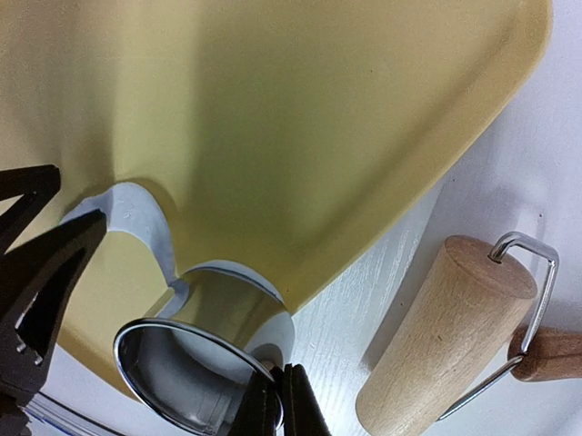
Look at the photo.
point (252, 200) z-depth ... 11 centimeters
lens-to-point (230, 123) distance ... 10 centimeters
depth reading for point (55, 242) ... 9 centimeters
